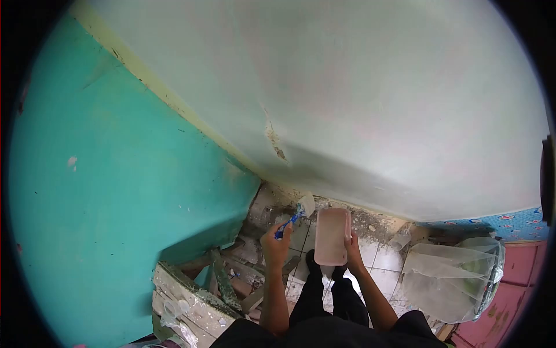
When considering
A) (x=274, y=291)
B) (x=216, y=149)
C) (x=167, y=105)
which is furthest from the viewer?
(x=216, y=149)

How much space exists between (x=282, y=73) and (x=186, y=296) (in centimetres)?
75.6

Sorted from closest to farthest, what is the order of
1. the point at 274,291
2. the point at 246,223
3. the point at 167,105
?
the point at 274,291 < the point at 167,105 < the point at 246,223

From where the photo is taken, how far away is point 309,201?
1.762 ft

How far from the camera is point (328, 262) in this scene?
1.670 ft

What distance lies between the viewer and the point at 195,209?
32.45 inches

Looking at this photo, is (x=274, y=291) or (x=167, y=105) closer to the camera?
(x=274, y=291)

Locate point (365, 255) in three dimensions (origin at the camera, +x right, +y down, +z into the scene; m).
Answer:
(0.665, 0.594, 1.224)

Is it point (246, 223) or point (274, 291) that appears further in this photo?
point (246, 223)

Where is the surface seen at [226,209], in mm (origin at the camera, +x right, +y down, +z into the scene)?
(-366, 190, 1125)

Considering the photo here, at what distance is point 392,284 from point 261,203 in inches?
54.06

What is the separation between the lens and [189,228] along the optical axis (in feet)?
2.708

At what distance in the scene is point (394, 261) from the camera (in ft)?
3.825

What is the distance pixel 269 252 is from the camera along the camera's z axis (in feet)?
1.430

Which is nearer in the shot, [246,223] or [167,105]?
[167,105]

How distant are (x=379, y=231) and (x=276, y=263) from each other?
1.178 m

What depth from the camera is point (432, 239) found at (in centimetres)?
108.2

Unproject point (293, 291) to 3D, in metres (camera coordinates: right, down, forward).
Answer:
(0.095, 0.902, 1.255)

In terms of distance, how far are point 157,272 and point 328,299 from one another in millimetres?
1268

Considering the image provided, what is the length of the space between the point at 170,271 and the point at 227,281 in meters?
0.259

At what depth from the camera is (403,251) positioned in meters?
1.164

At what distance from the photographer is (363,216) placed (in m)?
1.309

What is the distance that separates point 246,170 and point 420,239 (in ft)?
5.141
